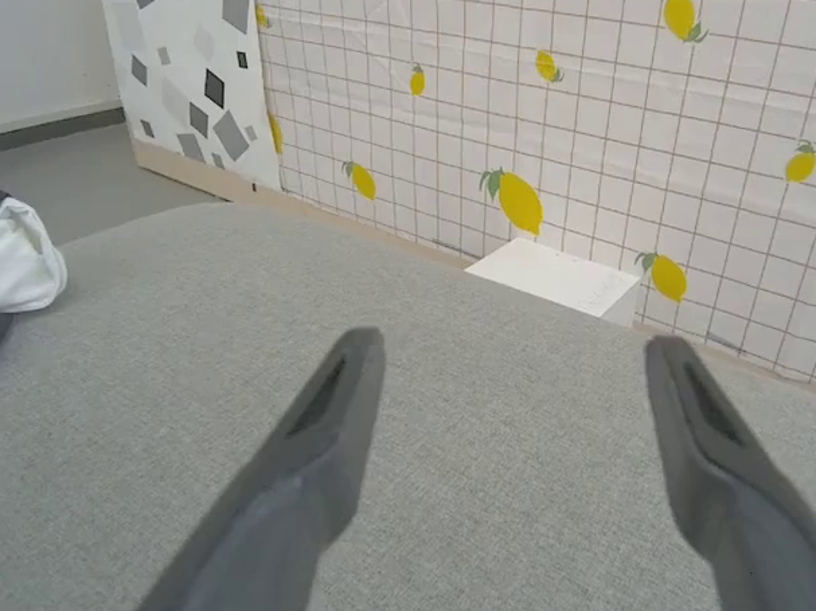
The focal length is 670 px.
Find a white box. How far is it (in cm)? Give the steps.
Pixel: (527, 266)
Edge pixels: (490, 254), (633, 302)
Span in the image = sqrt((633 - 490)**2 + (302 - 254)**2) = 151 px
Real span ~ 23.5 cm
Depth = focal length * real span / span in the image = 670 * 23.5 / 151 = 104.3 cm
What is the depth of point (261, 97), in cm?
132.2
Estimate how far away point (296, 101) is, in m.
1.275
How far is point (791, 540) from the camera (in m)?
0.070
